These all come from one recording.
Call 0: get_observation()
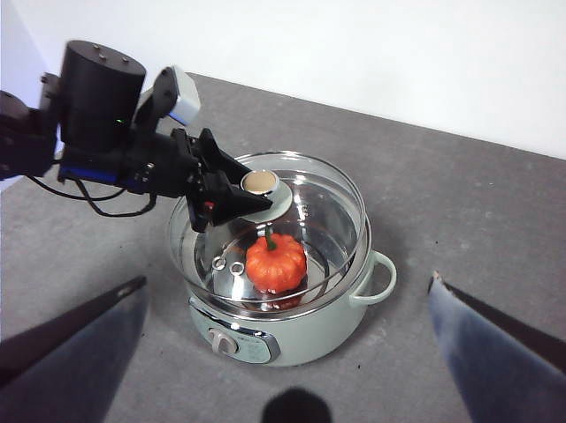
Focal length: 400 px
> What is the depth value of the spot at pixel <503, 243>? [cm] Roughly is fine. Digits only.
62
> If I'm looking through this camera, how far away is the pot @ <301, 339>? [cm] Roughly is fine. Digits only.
45
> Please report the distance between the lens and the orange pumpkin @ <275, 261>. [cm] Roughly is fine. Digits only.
51
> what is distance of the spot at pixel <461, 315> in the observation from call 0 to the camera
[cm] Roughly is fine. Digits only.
11
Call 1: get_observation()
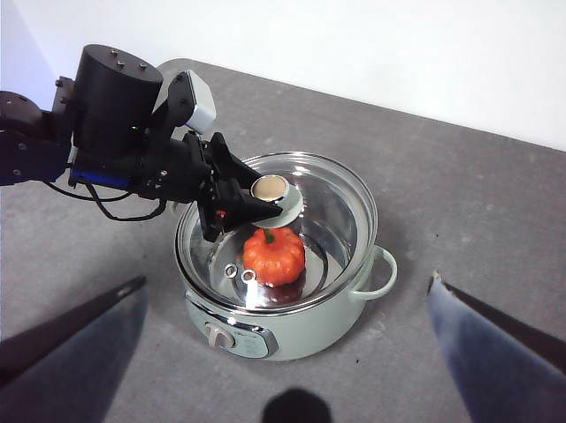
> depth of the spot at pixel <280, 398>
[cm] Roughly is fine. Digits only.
48
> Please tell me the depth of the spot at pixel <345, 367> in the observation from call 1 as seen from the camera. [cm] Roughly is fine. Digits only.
50
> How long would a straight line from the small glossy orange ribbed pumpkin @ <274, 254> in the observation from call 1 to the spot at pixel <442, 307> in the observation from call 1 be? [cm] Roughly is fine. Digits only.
38
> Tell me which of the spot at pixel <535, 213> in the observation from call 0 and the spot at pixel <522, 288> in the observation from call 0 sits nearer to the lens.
spot at pixel <522, 288> in the observation from call 0
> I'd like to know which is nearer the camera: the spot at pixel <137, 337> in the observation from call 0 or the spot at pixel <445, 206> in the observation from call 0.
spot at pixel <137, 337> in the observation from call 0
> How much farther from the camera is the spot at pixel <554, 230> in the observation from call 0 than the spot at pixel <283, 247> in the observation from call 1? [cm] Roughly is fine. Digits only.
13
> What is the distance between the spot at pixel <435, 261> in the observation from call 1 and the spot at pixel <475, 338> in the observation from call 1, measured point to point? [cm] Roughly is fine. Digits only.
52
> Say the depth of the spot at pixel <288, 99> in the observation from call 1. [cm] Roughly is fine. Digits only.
91
